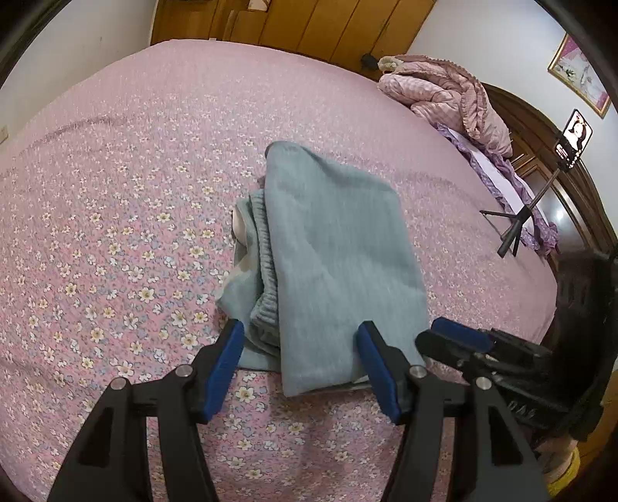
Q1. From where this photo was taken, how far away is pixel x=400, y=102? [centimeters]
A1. 92.5

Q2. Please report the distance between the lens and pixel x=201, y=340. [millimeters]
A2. 152

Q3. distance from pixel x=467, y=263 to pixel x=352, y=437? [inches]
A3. 13.1

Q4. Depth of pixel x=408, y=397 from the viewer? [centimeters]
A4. 7.1

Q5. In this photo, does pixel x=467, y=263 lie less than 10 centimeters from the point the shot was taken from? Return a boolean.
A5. False

